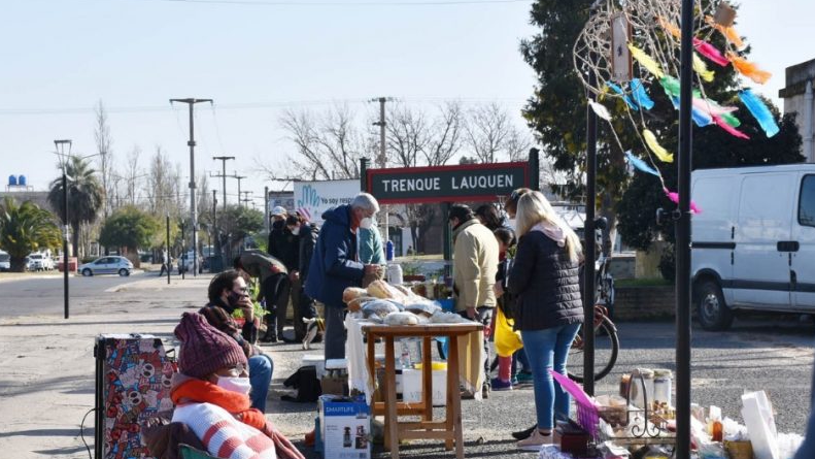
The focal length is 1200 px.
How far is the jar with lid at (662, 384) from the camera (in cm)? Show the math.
Opposite edges: (663, 368), (663, 404)
True span ≈ 13.7 cm
Span in pixels = 404 − 368 = 36 px
Depth = focal length × true span / span in pixels = 1200 × 13.7 / 36 = 456.7 cm
